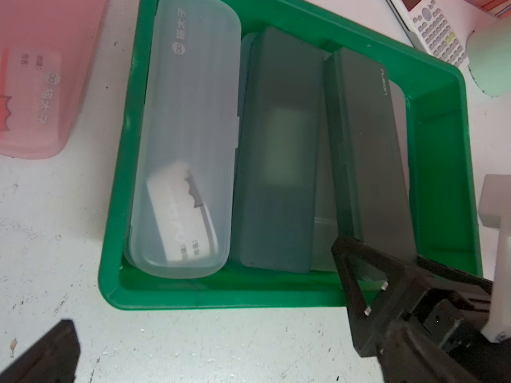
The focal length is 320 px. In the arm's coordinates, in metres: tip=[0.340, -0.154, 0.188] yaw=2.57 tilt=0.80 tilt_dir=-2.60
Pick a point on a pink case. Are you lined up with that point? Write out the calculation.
Pink case: at (12, 106)
Where the gripper would land if lowered vertically: (152, 288)
Offset right in the image ≈ -0.094 m
Offset up in the image ≈ 0.113 m
Image right, in the arm's axes = (cos(yaw), sin(yaw)) = (cos(2.57), sin(2.57)) = (-0.841, 0.541)
Image up, in the arm's axes = (-sin(yaw), cos(yaw)) = (-0.541, -0.841)
Move = offset right · image right + offset up · image up = -0.094 · (-0.841, 0.541) + 0.113 · (-0.541, -0.841) = (0.018, -0.146) m
Goal = tip + move = (0.340, -0.154) + (0.018, -0.146) = (0.358, -0.300) m
Length of the move = √(0.018² + (-0.146)²) = 0.147 m
Lined up (within 0.02 m)? 0.147 ≥ 0.02, so no
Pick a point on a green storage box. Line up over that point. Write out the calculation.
Green storage box: at (431, 80)
Where the gripper would land if lowered vertically: (152, 288)
Offset right in the image ≈ 0.319 m
Offset up in the image ≈ 0.198 m
Image right, in the arm's axes = (cos(yaw), sin(yaw)) = (cos(2.57), sin(2.57)) = (-0.841, 0.541)
Image up, in the arm's axes = (-sin(yaw), cos(yaw)) = (-0.541, -0.841)
Move = offset right · image right + offset up · image up = 0.319 · (-0.841, 0.541) + 0.198 · (-0.541, -0.841) = (-0.375, 0.006) m
Goal = tip + move = (0.340, -0.154) + (-0.375, 0.006) = (-0.035, -0.148) m
Length of the move = √((-0.375)² + 0.006²) = 0.375 m
Lined up already (within 0.02 m)? 0.375 ≥ 0.02, so no
